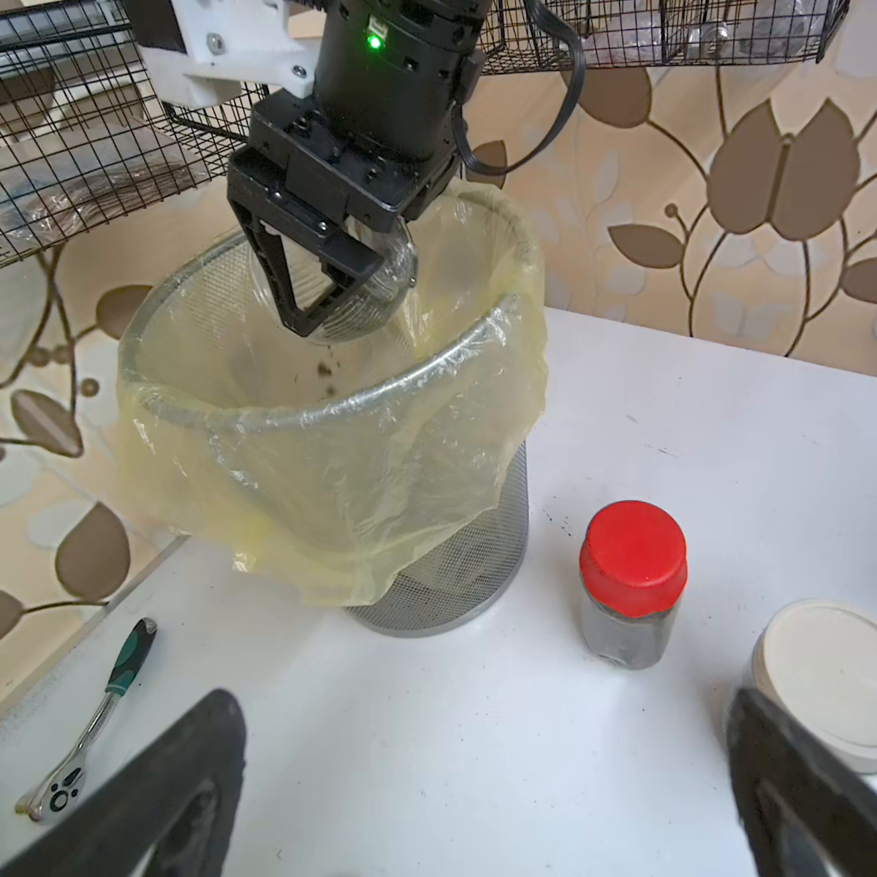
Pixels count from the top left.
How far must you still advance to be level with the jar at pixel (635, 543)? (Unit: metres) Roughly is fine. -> 0.20 metres.
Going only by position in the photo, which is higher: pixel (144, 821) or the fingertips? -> The fingertips.
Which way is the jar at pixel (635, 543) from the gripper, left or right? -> Right.
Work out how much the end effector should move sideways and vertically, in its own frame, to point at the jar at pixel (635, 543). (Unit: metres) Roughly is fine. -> 0.10 metres right, 0.12 metres down.
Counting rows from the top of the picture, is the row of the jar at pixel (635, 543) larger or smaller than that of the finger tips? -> Smaller.
